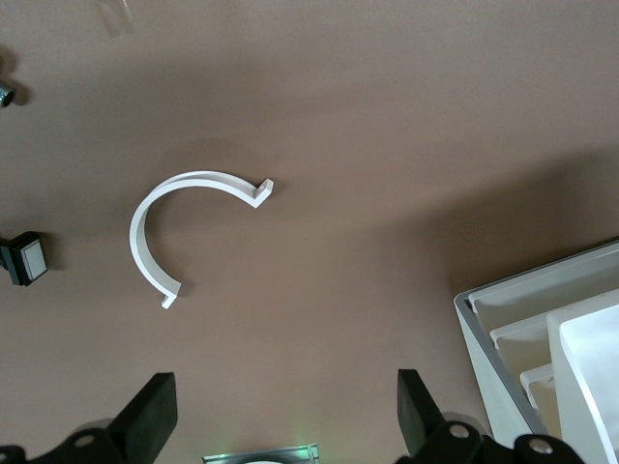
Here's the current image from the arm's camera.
Where in the image can you see the cabinet? (503, 338)
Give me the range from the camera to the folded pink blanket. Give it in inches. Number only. Can't see any folded pink blanket.
For this image, determine the depth of point (316, 429). Give it in inches. Number only. 23.9
Checking: how far is the curved white plastic C-shaped clip from my camera right now? Give it in inches. Number only. 15.8
